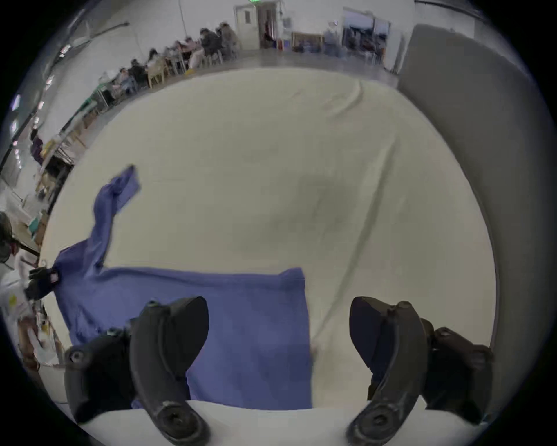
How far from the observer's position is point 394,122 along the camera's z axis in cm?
35.6

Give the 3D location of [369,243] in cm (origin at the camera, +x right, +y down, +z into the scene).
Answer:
(13.0, 2.9, 21.3)

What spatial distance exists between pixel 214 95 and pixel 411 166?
2.175 ft

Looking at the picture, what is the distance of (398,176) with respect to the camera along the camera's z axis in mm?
265

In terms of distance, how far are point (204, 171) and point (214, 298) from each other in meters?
0.23

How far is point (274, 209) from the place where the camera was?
24.2cm

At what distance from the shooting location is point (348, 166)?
0.901 feet

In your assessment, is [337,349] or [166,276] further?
[166,276]

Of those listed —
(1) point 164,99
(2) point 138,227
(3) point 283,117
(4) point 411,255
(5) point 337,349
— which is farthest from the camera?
(1) point 164,99

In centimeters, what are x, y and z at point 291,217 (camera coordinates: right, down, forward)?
(1.8, -0.8, 23.6)

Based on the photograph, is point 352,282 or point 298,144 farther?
point 298,144

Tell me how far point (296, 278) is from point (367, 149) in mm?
295

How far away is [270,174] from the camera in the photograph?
0.891ft

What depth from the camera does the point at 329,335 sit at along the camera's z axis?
166mm

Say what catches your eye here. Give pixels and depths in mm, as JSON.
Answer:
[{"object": "shirt", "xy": [241, 316], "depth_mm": 179}]

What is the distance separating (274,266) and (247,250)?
42mm

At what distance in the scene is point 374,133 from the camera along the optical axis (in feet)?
1.06

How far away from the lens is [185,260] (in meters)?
0.21
